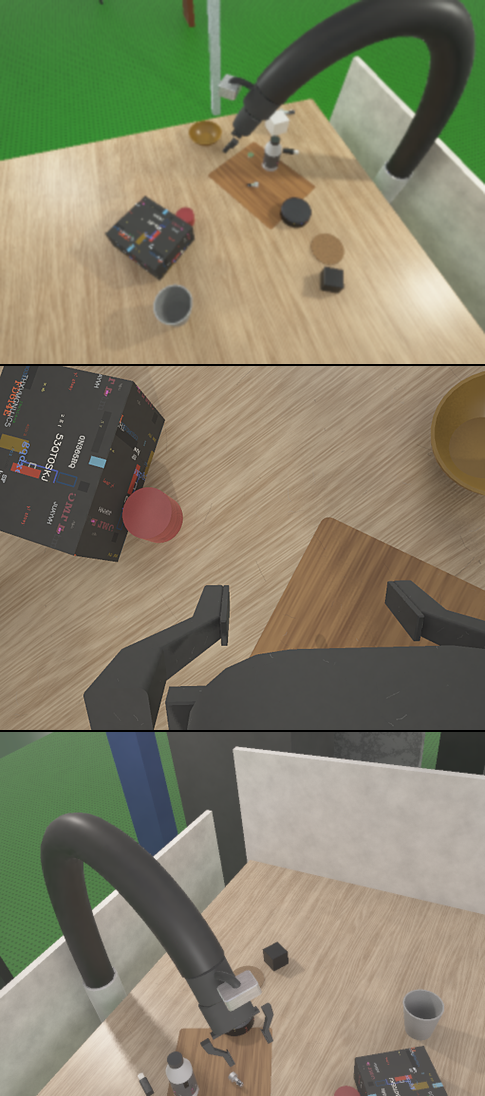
Which is closer to the camera if you compare the surface at (x=59, y=710) and the box seen at (x=72, y=456)?

box seen at (x=72, y=456)

Determine whether the cylinder seen at (x=152, y=515) is positioned at a distance of less than 64cm from the camera.

yes

What depth does the camera see the surface at (x=292, y=598) at (centimeters)? Roughly is fine. Number only.

34

how about the surface at (x=368, y=480), is it farther than 55cm from the camera

no

Answer this for the image: the surface at (x=52, y=493) closer to the camera than the surface at (x=217, y=414)?

yes

Where along the depth axis is the surface at (x=430, y=533), counting from the camera (centimeters)? Roughly is fine. Number only.

32

